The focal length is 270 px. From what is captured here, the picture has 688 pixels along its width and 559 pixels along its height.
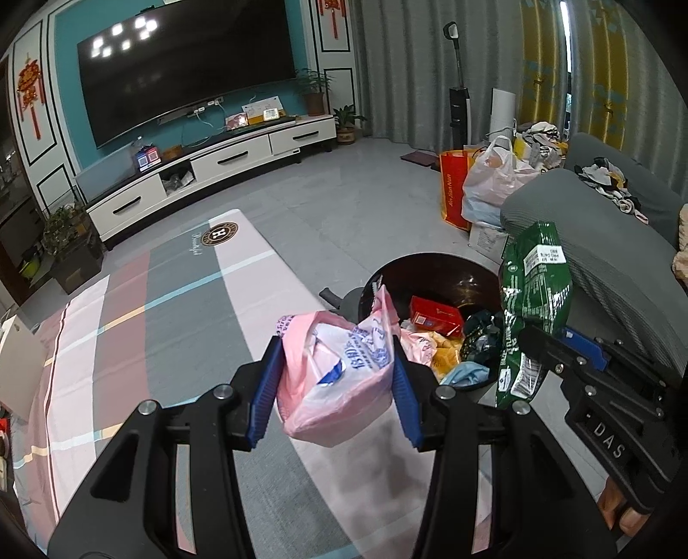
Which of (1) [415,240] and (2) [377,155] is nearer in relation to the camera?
(1) [415,240]

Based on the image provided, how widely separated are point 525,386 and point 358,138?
2765 millimetres

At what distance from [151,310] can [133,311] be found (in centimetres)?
4.5

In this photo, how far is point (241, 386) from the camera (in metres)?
0.082

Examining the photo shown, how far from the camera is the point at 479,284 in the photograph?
0.363 meters

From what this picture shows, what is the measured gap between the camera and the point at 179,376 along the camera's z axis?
27.4cm

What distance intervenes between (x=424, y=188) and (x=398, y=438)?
1543mm

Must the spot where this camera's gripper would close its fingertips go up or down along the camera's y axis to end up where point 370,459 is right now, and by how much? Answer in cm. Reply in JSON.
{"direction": "down", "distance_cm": 13.2}

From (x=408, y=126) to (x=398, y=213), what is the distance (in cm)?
136.8

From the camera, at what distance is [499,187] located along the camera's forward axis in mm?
764

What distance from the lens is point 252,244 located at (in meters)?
0.462

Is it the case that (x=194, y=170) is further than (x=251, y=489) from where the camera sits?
Yes

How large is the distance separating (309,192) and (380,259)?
77.5 cm

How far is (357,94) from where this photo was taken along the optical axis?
7.227 feet

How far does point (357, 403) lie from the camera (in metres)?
0.088

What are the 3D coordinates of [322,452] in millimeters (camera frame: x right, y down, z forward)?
(-10, 164, 207)

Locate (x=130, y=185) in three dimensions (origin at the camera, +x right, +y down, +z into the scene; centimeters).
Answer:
(-134.8, -60.5, 130.0)

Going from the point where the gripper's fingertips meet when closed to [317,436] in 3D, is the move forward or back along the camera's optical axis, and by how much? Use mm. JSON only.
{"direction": "back", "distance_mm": 40}

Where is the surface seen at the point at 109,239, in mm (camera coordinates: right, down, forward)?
(-1611, -267, 1384)

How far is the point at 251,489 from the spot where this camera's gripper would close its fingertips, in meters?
0.187

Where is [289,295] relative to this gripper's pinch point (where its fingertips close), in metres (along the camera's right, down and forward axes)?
(-0.060, -0.008, 0.229)

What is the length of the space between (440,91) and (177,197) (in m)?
2.133

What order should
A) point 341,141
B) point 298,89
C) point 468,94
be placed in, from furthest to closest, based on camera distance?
point 341,141, point 298,89, point 468,94

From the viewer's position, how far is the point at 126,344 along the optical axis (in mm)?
310

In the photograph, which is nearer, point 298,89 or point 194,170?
point 194,170

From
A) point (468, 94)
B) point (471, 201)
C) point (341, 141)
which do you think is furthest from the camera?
point (341, 141)

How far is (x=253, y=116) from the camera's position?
5.873ft
